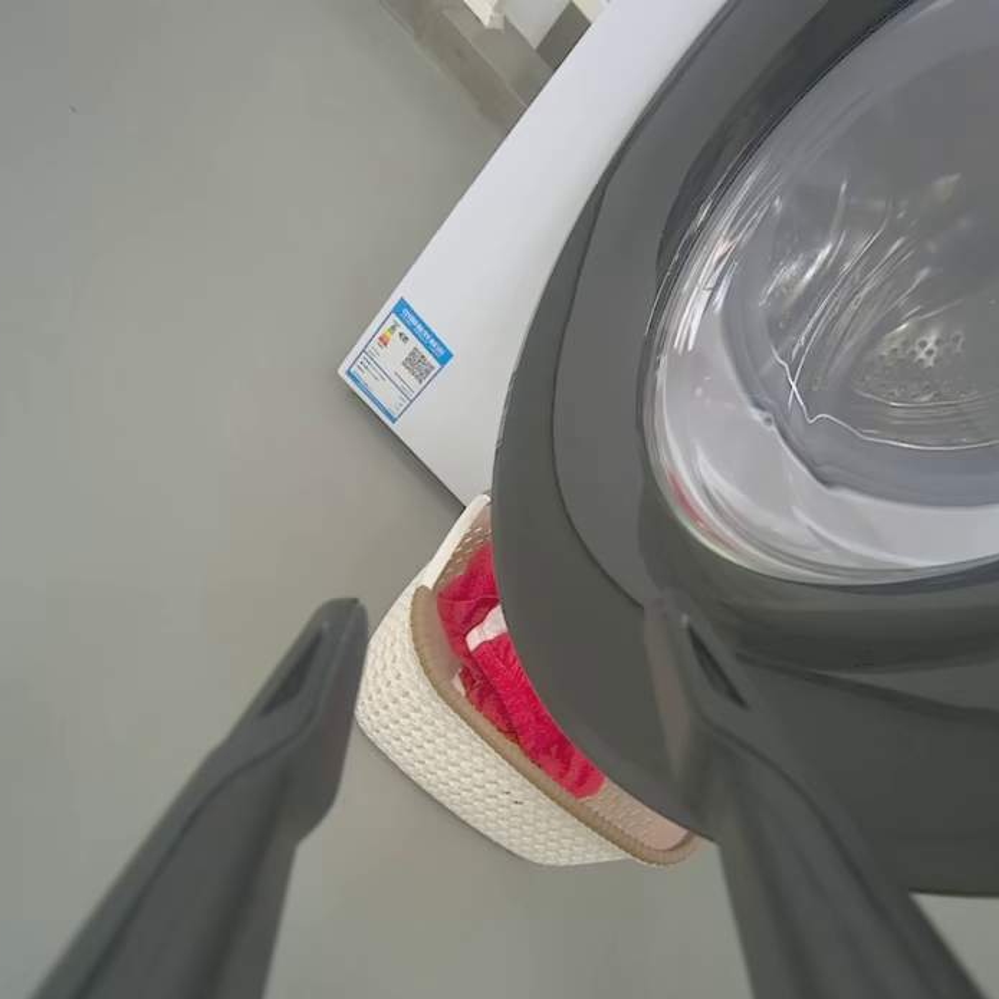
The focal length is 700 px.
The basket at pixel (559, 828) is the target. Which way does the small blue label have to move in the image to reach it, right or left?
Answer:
right
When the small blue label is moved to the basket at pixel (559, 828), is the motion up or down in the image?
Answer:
down
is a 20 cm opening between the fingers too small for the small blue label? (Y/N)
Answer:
N
